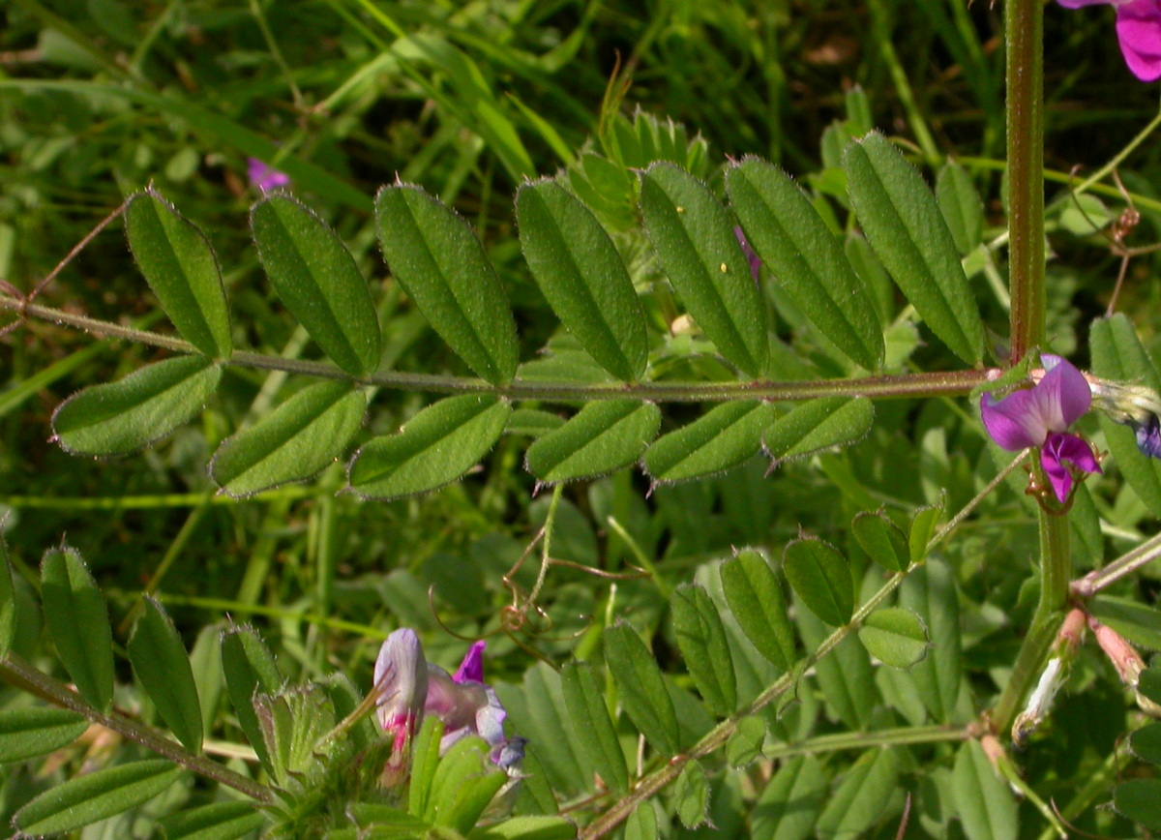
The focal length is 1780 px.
How long is the green leaflet @ x=912, y=242 from one end to the other? Measure in meters. Roughly is fine.

0.02

Tell me the distance from the camera to the thick green stem @ x=1039, y=619. Measure in meters. Roughly is fine.

0.17

distance from camera to the green leaflet @ x=912, y=242? Measure in meters. Roughly is fine.

0.16

